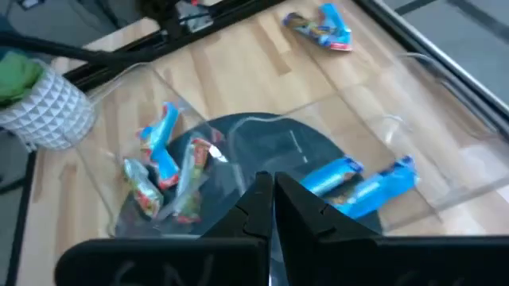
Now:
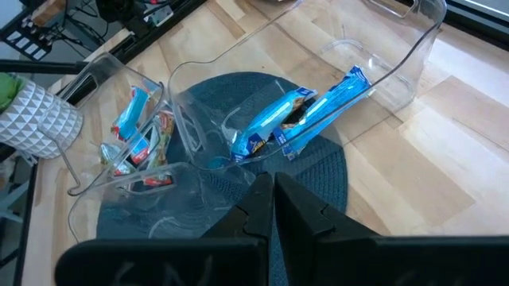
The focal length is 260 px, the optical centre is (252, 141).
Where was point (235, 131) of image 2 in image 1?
hidden
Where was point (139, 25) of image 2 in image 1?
[174, 27]
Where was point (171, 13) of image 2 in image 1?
[210, 21]
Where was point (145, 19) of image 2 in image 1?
[182, 23]
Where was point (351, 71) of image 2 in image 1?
[404, 160]
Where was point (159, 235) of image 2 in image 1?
hidden
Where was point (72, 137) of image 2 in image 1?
[83, 132]
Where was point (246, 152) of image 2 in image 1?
hidden
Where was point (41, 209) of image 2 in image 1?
[41, 206]
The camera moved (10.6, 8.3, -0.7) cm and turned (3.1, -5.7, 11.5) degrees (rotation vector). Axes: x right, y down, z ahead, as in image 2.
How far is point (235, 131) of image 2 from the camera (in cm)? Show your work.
Match in image 1: hidden, so can't triangulate
Depth by eye ≈ 37.1 cm
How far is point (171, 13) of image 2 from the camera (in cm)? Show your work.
Match in image 1: (210, 21)
Lens distortion: small
With the camera's turn undone = (210, 21) rotated by (-3.1, 5.7, -11.5) degrees = (216, 47)
Parallax in x = 216 − 171 = 45 px
Pixels from centre = 216 − 252 = -36 px
Depth = (focal length × move right − pixels from centre × move ahead) ÷ parallax = (260 × 10.6 − (-36) × (-0.7)) ÷ 45 = (2756 − 25.2) ÷ 45 = 2730.8 ÷ 45 = 60.7 cm
